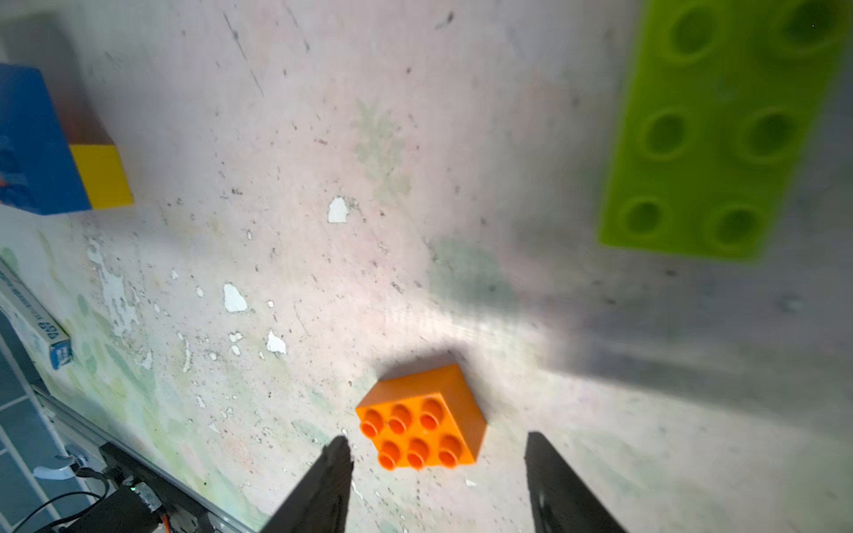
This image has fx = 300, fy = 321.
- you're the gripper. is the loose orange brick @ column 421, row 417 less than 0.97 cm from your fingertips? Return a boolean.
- False
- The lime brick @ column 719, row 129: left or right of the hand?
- Right.
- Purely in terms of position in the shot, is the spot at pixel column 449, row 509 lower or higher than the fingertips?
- Lower.
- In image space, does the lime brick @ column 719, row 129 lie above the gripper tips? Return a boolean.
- True.
